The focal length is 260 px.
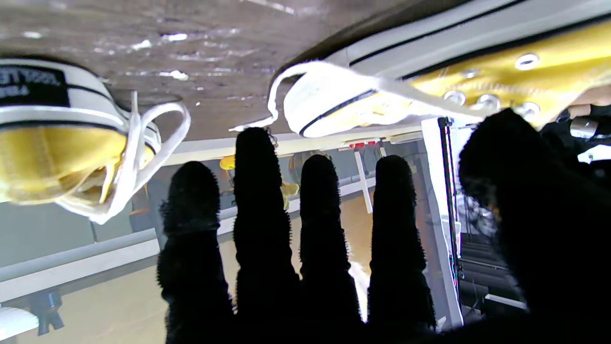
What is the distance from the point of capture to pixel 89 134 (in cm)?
13.6

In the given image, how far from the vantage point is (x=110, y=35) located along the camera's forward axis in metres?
0.11

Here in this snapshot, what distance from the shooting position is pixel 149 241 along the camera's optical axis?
1.385ft

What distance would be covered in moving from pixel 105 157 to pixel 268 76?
11.4 centimetres

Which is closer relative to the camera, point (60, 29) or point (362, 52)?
point (60, 29)

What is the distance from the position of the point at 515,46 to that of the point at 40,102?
0.22 metres

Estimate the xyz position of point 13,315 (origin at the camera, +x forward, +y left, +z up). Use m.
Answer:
(0.325, 0.373, -0.178)

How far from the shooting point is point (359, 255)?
27.66 inches

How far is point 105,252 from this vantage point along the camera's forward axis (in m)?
0.39

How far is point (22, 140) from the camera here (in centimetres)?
11.8

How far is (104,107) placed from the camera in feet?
0.48

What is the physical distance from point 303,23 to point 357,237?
0.64 meters

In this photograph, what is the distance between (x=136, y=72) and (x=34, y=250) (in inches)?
14.51

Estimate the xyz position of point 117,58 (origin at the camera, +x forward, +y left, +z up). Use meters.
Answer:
(0.129, 0.093, 0.059)

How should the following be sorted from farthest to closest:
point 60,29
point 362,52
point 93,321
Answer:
point 93,321 → point 362,52 → point 60,29

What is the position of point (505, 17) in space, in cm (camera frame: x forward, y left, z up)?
(11.7, -9.2, 7.2)

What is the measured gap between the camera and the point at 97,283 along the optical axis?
38.0 centimetres

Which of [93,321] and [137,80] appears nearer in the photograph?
[137,80]

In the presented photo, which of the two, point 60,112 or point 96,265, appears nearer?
point 60,112

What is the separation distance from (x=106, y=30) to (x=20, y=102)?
0.06 m

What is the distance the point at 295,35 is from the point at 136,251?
1.396ft

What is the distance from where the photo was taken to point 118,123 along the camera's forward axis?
157 mm

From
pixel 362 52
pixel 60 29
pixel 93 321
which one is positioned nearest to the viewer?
pixel 60 29
